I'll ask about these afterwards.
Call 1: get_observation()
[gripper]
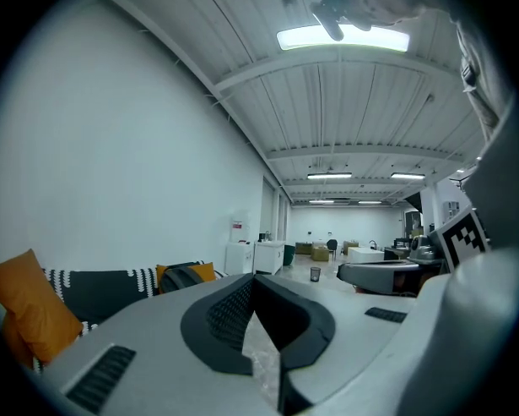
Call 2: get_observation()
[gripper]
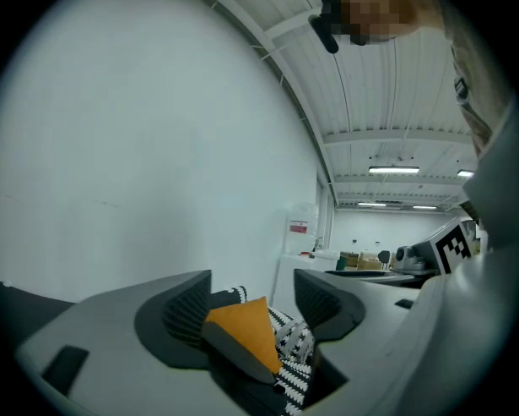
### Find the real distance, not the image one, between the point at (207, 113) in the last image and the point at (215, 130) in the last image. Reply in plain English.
From the point at (207, 113) in the last image to the point at (215, 130) in the last image it is 0.10 m.

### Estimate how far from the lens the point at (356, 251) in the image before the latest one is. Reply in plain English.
From the lens, the point at (356, 251) in the image before the latest one is about 3.46 m away.

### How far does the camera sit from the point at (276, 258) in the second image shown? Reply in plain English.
By my estimate, the point at (276, 258) in the second image shown is 1.14 m from the camera.

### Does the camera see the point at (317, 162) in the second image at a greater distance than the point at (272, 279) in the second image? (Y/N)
Y

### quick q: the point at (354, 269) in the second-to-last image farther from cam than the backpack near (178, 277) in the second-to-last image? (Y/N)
N

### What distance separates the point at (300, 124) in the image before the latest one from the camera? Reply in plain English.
From the lens, the point at (300, 124) in the image before the latest one is about 2.03 m away.

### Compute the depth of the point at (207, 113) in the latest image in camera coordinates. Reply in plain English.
The camera is separated from the point at (207, 113) in the latest image by 0.55 m.

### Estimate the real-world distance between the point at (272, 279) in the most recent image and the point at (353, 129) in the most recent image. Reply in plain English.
As the crow flies, the point at (272, 279) in the most recent image to the point at (353, 129) in the most recent image is 2.68 m.

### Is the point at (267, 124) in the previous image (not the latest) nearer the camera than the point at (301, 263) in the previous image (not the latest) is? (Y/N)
Y

